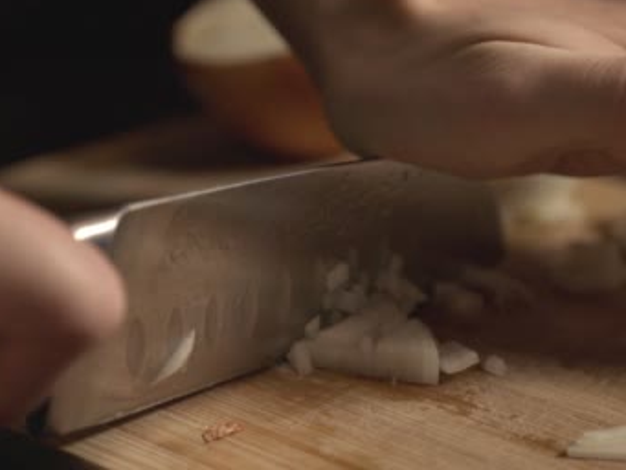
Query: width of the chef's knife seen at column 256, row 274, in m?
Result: 0.041
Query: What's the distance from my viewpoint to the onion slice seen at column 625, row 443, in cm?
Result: 40.3
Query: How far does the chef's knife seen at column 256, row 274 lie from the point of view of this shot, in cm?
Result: 43.8
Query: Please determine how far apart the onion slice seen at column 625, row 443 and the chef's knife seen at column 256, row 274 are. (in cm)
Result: 9.8
